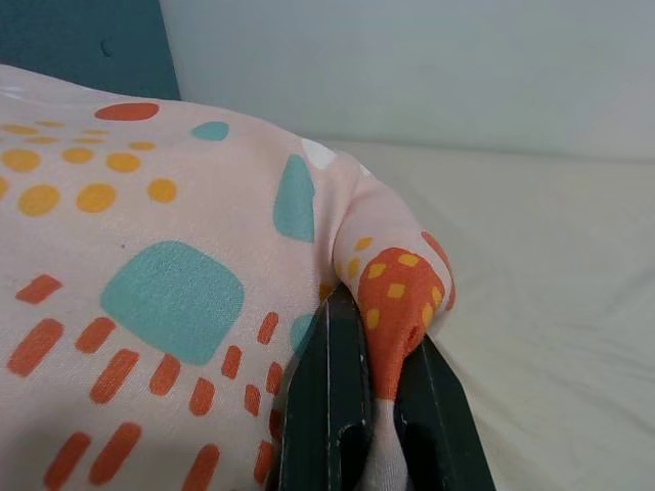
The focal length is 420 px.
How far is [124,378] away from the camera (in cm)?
6.7

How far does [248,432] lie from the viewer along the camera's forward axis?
7.1cm

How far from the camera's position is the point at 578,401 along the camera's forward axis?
39.4cm

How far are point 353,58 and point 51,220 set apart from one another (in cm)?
82.2

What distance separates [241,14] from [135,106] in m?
0.78

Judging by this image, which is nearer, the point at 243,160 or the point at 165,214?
the point at 165,214

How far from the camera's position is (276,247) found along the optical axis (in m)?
0.10

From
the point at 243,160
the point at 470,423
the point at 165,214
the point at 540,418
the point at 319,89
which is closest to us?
the point at 470,423

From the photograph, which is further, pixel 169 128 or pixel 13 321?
pixel 169 128

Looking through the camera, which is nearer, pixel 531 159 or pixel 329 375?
pixel 329 375

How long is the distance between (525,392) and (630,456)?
8.9 cm

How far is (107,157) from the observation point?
9.3 cm

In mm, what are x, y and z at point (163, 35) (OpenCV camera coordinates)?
(-328, -404, 814)

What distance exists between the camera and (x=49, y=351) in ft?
0.21

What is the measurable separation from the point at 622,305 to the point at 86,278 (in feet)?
1.94

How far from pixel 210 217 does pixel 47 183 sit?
32 mm

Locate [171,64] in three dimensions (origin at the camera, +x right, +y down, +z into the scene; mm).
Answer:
(-324, -359, 847)

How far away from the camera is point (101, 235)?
0.08 m

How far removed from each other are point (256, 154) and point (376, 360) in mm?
72

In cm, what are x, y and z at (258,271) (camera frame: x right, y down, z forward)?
(-1.6, 0.7, 9.2)

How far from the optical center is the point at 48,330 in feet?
0.22

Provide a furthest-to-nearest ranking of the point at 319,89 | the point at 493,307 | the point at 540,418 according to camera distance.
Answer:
the point at 319,89 → the point at 493,307 → the point at 540,418

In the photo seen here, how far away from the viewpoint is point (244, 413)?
7.3cm
